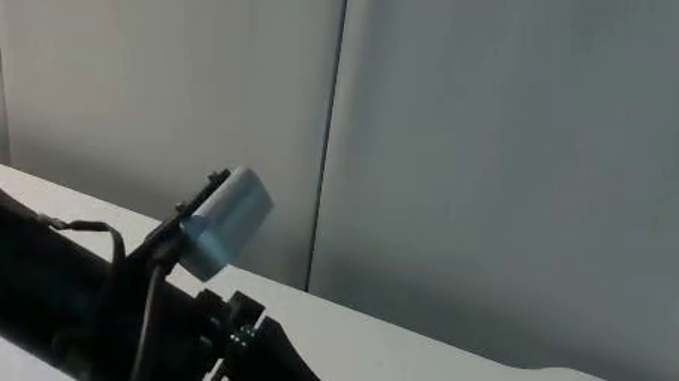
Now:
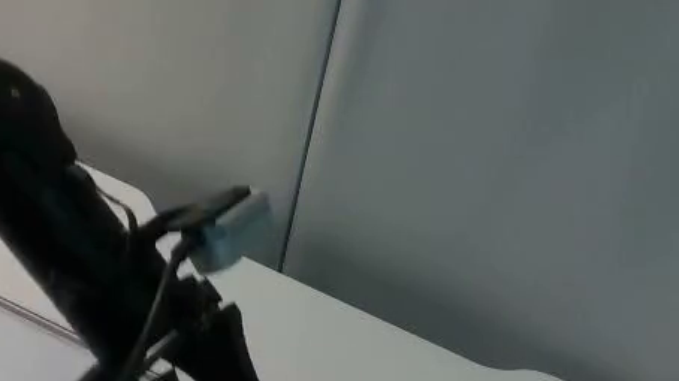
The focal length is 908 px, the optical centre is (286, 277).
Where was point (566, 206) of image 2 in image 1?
[577, 207]
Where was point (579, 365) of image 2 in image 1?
[605, 358]
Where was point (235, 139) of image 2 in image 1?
[251, 167]
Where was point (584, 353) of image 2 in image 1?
[608, 346]
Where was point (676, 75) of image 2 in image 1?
[672, 73]
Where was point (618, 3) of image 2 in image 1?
[609, 10]
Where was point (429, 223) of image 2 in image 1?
[446, 232]
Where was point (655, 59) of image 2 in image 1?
[650, 59]
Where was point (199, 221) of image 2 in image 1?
moved
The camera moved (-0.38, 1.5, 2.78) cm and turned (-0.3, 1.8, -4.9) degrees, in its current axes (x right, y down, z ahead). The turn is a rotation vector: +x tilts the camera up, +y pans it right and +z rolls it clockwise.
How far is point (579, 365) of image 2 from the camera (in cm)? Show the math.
Match in image 1: (605, 358)
Lens distortion: small
Corrected for the turn = (605, 358) rotated by (0.3, -1.8, 4.9) degrees = (565, 378)
Parallax in x = 565 − 579 = -14 px
Pixels from centre = 565 − 286 = 279 px
Depth = (focal length × move right − pixels from centre × move ahead) / parallax = (908 × (-0.38) − 279 × 2.78) / (-14) = (-345.04 − 775.62) / (-14) = -1120.66 / (-14) = 80.0 cm
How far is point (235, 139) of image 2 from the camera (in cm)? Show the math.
Match in image 1: (251, 167)
Lens distortion: small
Corrected for the turn = (251, 167) rotated by (0.3, -1.8, 4.9) degrees = (232, 158)
Parallax in y = 158 − 139 = 19 px
Pixels from centre = 158 − 277 = -119 px
Depth = (focal length × move down − pixels from centre × move ahead) / parallax = (908 × 1.5 − (-119) × 2.78) / 19 = (1362 − (-330.82)) / 19 = 1692.82 / 19 = 89.1 cm
